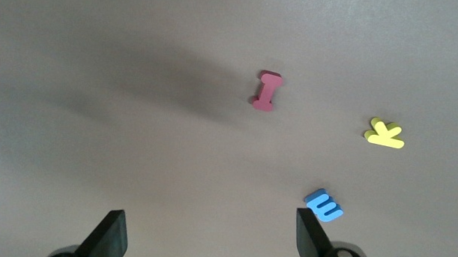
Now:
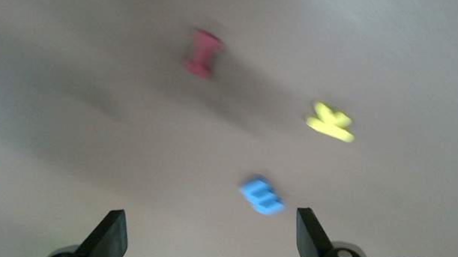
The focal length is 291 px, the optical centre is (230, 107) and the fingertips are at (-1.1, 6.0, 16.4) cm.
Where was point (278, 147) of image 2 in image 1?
[335, 162]
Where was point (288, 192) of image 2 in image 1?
[347, 199]
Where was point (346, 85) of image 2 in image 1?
[398, 99]
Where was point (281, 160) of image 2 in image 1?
[339, 172]
